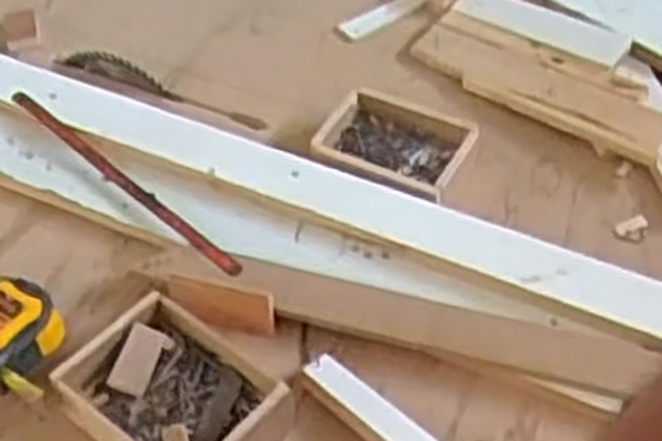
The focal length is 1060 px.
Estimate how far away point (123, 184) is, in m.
0.916
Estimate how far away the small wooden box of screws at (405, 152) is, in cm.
96.9
